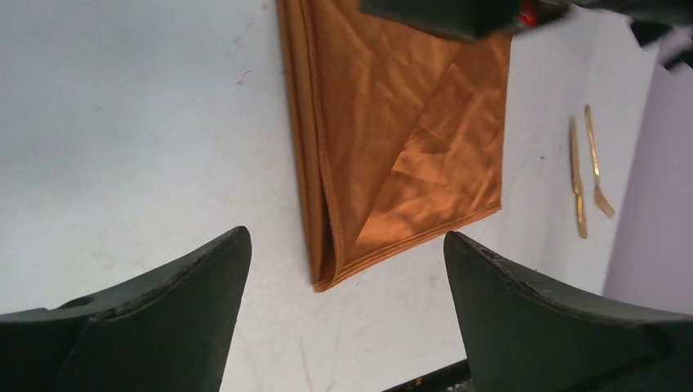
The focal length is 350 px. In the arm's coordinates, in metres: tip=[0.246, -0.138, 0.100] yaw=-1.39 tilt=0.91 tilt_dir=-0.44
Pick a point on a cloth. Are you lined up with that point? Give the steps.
Cloth: at (398, 90)
Spot straight below the gripper: (256, 204)
Gap right in the picture: about 0.112 m
Gap up in the picture: about 0.076 m
Picture right, in the arm's axes = (cos(yaw), sin(yaw)) = (cos(-1.39), sin(-1.39)) = (0.180, -0.984)
Picture up, in the arm's axes = (-sin(yaw), cos(yaw)) = (0.984, 0.180)
Move = gap right * picture right + gap up * picture up = 0.112 * (0.180, -0.984) + 0.076 * (0.984, 0.180) = (0.095, -0.097) m
Goal = tip + move = (0.246, -0.138) + (0.095, -0.097) = (0.341, -0.235) m
Distance to move = sqrt(0.095^2 + (-0.097)^2) = 0.136 m
Lined up (within 0.02 m)? 0.136 >= 0.02, so no
